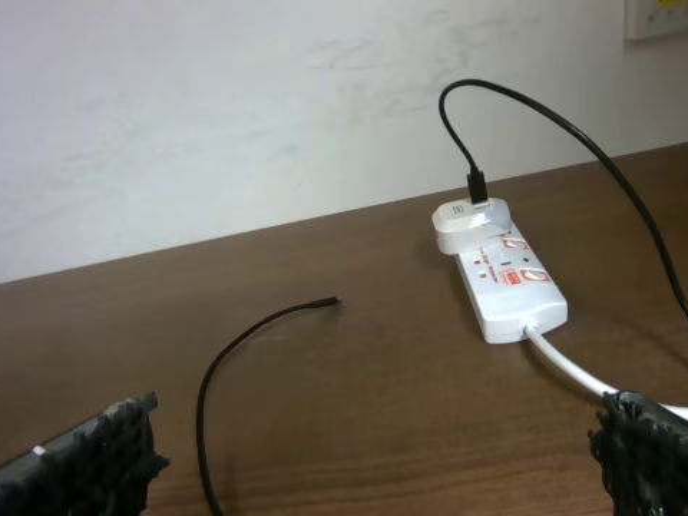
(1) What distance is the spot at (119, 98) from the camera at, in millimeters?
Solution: around 563 mm
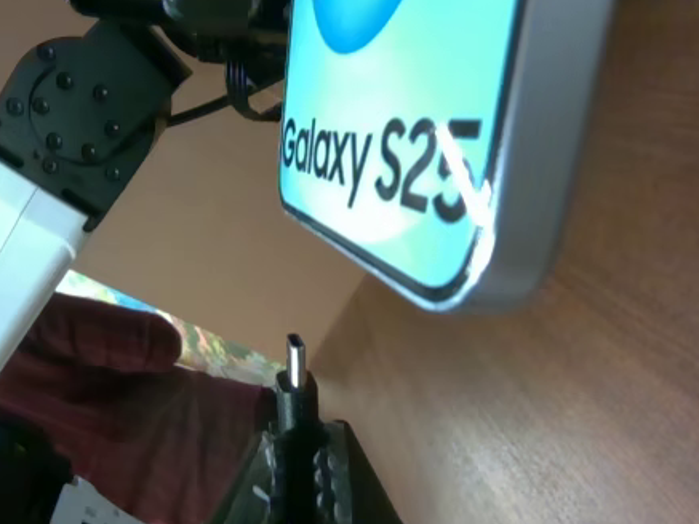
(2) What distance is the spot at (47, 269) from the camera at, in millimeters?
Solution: around 223 mm
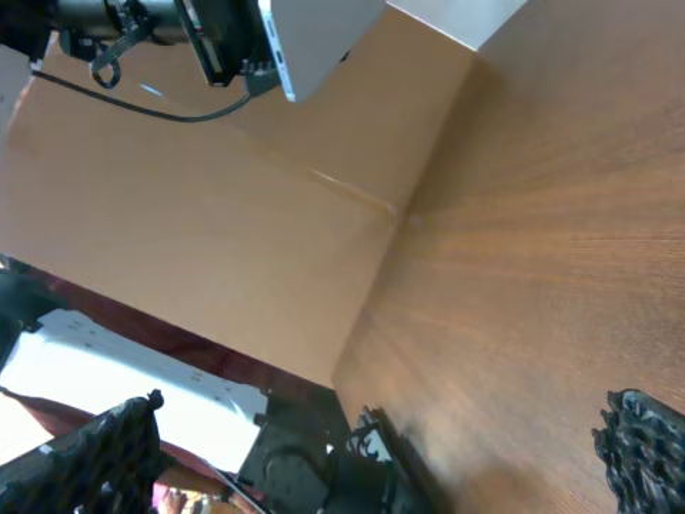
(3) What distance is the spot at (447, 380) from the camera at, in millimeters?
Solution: around 467 mm
